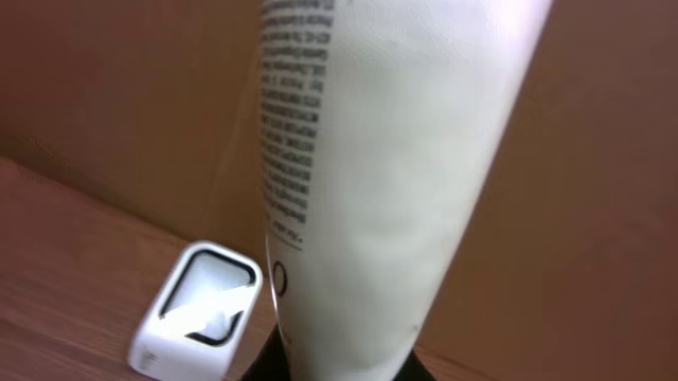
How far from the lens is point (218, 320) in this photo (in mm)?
336

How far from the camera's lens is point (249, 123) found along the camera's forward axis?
357 mm

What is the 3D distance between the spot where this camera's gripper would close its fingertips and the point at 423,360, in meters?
0.45

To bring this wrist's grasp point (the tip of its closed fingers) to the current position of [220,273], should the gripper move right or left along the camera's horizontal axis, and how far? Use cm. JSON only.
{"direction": "left", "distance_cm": 12.0}

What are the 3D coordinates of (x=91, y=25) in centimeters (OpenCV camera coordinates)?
(-23.7, -15.8, 33.0)

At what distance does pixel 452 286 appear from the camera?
1.427 ft

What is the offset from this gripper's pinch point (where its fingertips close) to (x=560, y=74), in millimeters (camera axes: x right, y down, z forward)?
(182, -127, 180)

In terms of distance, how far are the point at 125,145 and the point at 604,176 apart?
51.1cm

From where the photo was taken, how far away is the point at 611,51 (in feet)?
0.85

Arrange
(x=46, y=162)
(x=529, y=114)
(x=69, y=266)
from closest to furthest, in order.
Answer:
(x=529, y=114) → (x=69, y=266) → (x=46, y=162)

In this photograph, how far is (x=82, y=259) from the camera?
38.8cm

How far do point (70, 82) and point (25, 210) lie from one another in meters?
0.16

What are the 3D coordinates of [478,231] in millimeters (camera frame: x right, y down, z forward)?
(158, 47, 379)

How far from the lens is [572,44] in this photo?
0.856 ft

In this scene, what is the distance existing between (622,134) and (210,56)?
14.74 inches

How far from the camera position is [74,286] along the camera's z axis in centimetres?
36.7

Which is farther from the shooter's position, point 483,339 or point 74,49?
point 483,339

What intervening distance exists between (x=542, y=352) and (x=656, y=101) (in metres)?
0.36

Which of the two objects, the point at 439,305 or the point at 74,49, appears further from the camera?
the point at 439,305

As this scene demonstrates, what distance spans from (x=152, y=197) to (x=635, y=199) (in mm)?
540

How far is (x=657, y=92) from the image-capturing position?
0.27 meters

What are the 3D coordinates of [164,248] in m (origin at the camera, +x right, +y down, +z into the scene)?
(-0.219, 0.076, 0.438)

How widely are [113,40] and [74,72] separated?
0.07m

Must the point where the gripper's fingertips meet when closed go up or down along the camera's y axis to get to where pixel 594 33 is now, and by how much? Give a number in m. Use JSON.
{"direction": "up", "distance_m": 0.151}

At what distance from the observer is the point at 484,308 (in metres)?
0.45

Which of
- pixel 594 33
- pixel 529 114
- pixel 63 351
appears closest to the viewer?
pixel 594 33

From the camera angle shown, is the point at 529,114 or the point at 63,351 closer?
the point at 529,114
